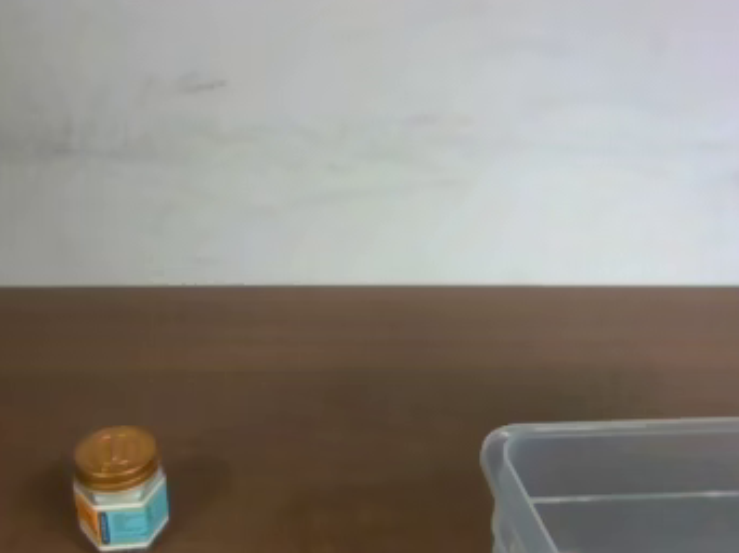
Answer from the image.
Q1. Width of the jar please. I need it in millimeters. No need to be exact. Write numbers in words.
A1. Forty-two millimetres

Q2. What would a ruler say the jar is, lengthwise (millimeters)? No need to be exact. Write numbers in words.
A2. Fifty-nine millimetres

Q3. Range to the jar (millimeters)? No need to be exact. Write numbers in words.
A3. Three hundred twenty-four millimetres

